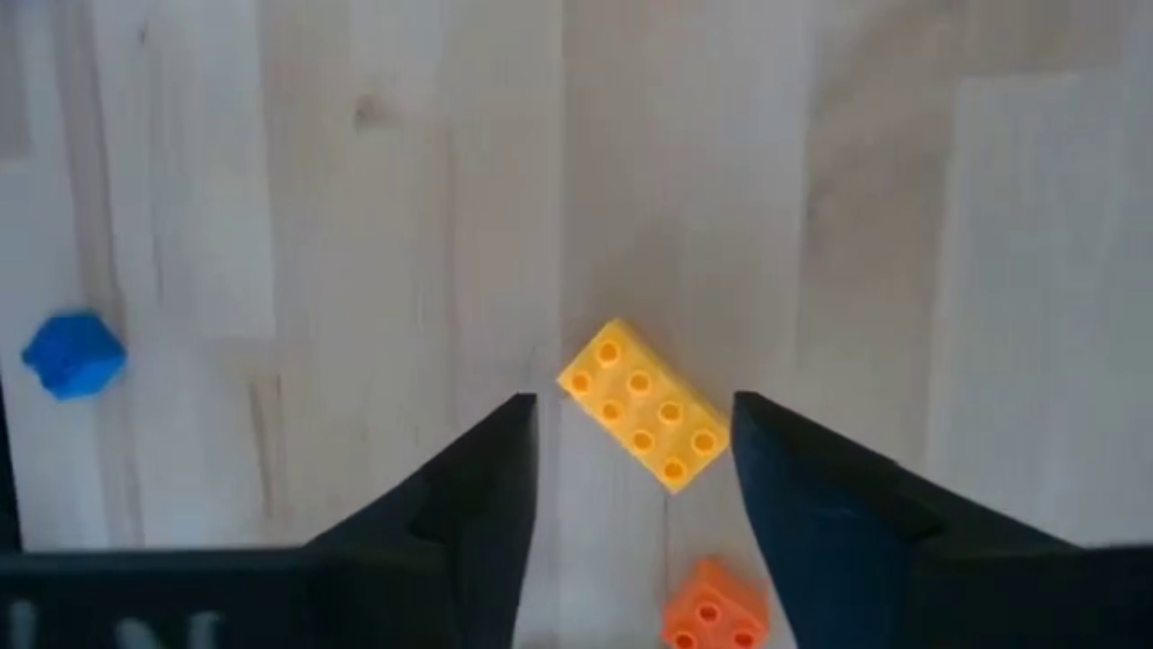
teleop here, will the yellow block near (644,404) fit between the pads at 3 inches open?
yep
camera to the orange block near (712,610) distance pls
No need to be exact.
9 inches
